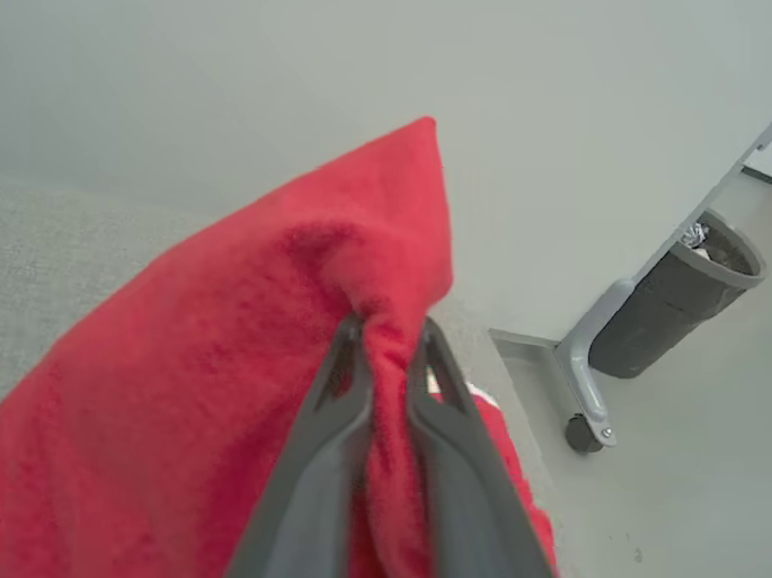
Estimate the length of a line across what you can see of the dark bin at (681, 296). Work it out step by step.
Real size ≈ 36.0 cm
Opposite edges: (605, 373), (742, 237)
Size in pixels = √((742 - 605)² + (373 - 237)²) = 193 px
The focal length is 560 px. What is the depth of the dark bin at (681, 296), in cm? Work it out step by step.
Depth = focal length · real size / size in pixels = 560 · 36.0 / 193 = 104.5 cm
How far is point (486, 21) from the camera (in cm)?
59.7
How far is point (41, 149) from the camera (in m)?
0.62
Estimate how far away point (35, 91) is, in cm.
57.8
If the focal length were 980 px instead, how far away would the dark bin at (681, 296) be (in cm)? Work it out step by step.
Depth = focal length · real size / size in pixels = 980 · 36.0 / 193 = 182.8 cm
